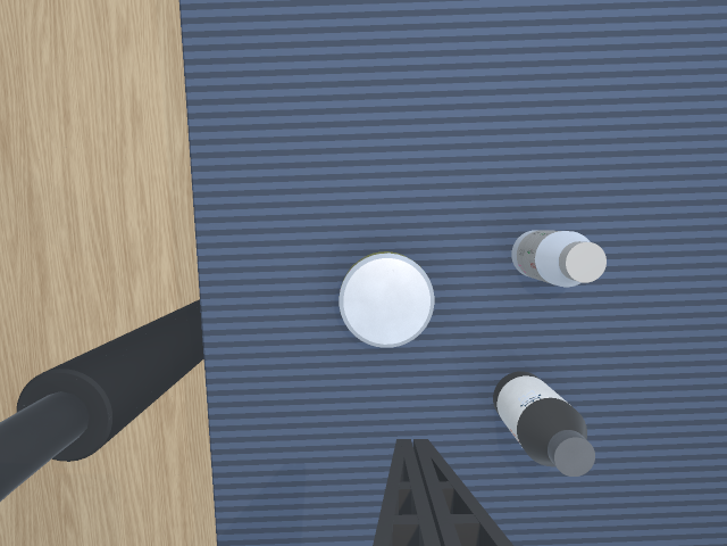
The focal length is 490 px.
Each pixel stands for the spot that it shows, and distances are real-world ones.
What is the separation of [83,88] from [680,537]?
1.337 m

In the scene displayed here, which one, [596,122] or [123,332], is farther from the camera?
[123,332]

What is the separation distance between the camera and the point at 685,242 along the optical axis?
1.516 feet

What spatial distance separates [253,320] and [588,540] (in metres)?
0.401

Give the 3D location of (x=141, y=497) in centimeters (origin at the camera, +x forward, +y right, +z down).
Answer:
(121.4, -55.3, 55.9)

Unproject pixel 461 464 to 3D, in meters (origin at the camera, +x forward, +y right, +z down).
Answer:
(0.482, 0.097, 0.189)

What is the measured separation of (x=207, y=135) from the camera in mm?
449

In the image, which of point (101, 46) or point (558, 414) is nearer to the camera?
point (558, 414)

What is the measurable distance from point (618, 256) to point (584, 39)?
202mm

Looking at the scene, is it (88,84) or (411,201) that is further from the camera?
(88,84)

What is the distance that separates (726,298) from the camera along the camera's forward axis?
0.468 meters

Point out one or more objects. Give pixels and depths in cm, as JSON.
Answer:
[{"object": "can", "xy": [386, 299], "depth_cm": 43.0}, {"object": "bottle", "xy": [558, 257], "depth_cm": 37.3}]

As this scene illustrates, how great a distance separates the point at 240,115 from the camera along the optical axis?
448mm

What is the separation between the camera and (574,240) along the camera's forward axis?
37.3cm

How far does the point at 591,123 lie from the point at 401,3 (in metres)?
0.205

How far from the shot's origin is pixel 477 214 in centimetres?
45.8

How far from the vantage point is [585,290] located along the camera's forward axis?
46.6 cm

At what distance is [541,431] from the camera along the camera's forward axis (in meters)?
0.377
